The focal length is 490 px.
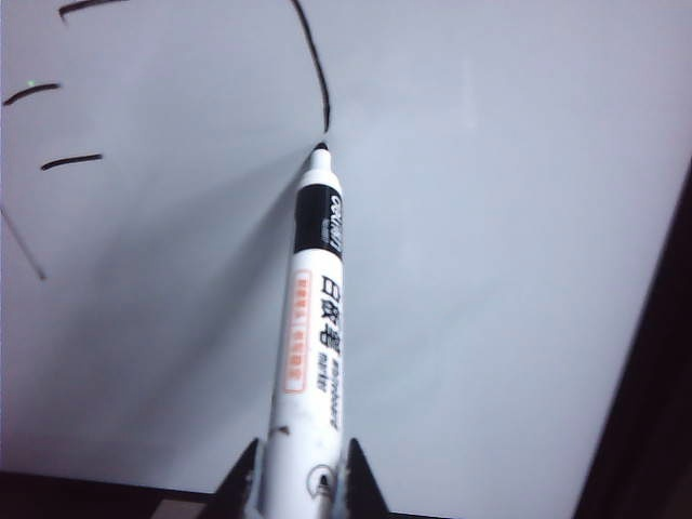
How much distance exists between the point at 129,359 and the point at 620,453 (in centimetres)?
27.4

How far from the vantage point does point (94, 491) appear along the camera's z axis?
0.409 metres

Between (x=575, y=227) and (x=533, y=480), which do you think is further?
(x=533, y=480)

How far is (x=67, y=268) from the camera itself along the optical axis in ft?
0.779

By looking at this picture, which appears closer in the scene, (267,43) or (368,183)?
(267,43)

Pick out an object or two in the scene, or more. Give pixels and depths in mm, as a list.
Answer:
- pen [315,325]: 114 mm

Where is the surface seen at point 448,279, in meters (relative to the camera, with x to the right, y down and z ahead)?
(0.040, 0.009, 0.207)

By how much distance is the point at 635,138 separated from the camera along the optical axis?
0.157 meters

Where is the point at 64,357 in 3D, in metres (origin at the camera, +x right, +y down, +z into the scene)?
(-0.168, 0.058, 0.289)

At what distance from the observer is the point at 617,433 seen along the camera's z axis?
0.254 metres

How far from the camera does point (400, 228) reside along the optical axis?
0.193 meters

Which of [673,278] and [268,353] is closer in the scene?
[673,278]

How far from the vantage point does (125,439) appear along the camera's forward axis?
34.8 cm

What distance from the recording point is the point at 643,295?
0.647 feet

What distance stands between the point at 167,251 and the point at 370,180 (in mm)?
101

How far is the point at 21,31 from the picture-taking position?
0.163 m

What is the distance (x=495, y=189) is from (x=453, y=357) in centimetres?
9.6

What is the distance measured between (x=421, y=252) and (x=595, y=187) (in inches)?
2.62
